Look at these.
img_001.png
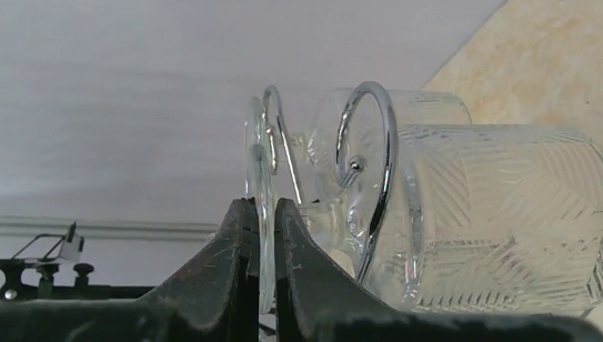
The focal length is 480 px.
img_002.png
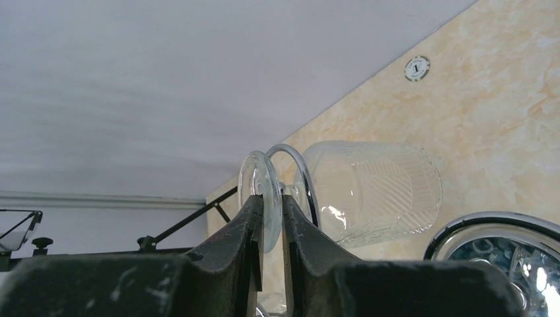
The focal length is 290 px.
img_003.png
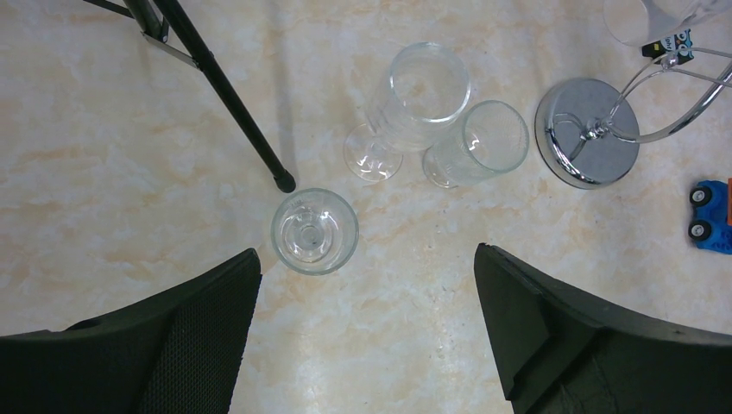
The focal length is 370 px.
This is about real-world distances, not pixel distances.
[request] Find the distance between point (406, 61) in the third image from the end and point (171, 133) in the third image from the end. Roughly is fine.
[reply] approximately 36 cm
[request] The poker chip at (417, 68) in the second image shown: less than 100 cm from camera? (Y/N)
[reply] Y
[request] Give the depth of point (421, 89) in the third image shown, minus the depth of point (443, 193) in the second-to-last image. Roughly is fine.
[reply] -14 cm
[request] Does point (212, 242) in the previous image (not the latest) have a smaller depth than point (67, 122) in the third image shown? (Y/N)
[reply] Y
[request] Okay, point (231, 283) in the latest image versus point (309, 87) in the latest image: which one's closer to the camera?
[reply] point (231, 283) in the latest image
